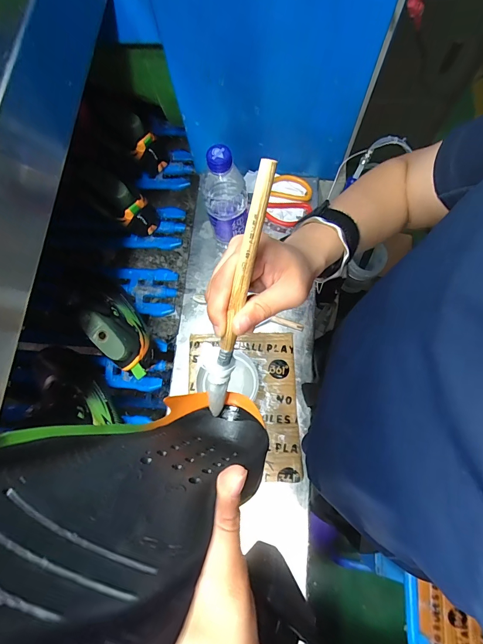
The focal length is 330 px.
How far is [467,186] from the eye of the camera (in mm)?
264

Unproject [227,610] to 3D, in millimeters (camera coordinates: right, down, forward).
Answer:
(-6, 130, 149)

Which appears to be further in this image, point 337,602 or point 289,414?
point 337,602

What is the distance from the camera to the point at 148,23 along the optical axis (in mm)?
412

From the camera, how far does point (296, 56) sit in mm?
484

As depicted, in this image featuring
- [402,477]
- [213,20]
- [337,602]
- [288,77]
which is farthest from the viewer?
[337,602]

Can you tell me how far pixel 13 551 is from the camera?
100mm

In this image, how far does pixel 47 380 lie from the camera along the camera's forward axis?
560 mm

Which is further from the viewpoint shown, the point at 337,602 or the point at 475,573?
the point at 337,602

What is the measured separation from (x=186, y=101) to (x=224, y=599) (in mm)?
620

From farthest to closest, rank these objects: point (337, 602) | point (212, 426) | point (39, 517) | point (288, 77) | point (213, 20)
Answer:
point (337, 602) → point (288, 77) → point (213, 20) → point (212, 426) → point (39, 517)

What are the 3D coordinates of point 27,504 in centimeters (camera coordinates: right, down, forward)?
(-8.2, 7.0, 12.6)

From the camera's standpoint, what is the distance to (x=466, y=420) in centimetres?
17.7

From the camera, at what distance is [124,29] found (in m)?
0.42

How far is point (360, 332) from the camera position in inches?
11.13

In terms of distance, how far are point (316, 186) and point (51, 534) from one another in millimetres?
697

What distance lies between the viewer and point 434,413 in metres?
0.19

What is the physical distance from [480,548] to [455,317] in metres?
0.12

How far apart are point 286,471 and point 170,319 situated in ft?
1.29

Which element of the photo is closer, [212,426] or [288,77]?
[212,426]

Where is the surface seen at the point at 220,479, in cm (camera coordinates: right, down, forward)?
(-1.0, 7.7, 16.1)

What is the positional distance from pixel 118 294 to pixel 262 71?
1.430ft

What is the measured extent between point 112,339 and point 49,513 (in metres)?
0.38
